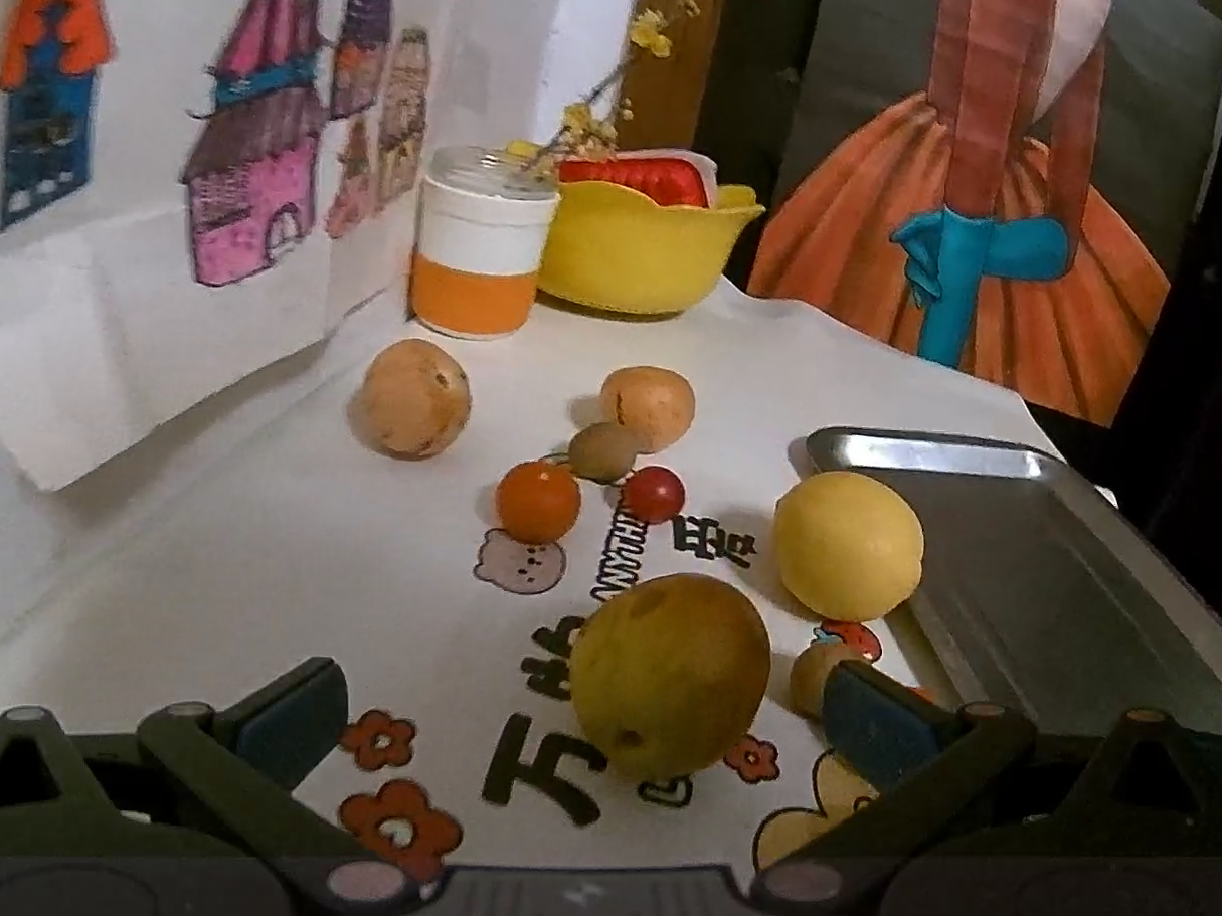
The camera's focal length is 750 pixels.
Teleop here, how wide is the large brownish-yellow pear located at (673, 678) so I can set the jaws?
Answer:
5.5 centimetres
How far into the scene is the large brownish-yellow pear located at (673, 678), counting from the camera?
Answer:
17.5 centimetres
